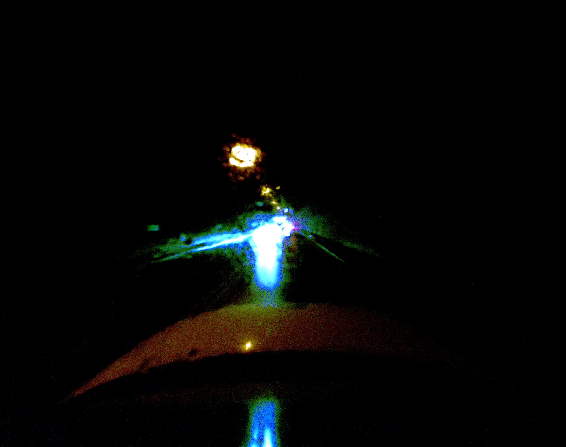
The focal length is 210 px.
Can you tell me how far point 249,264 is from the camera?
8.01 m

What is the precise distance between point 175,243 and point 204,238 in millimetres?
3758

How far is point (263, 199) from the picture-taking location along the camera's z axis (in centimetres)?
3060

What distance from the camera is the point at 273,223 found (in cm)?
3347

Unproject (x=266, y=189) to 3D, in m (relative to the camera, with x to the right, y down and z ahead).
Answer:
(-2.09, -3.24, 21.42)

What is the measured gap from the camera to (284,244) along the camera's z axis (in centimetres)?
2860

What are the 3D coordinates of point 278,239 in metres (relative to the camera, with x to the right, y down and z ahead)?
(-1.10, 2.26, 28.67)

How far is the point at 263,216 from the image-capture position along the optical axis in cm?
7195

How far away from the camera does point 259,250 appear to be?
40.4 ft

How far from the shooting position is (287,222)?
28.7 metres

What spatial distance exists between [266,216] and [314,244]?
57881 mm

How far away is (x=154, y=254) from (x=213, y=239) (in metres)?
8.16

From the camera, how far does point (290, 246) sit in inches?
1128

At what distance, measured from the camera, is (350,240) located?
38.8 ft

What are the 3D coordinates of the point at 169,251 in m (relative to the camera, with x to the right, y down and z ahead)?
(-6.34, 1.59, 11.47)
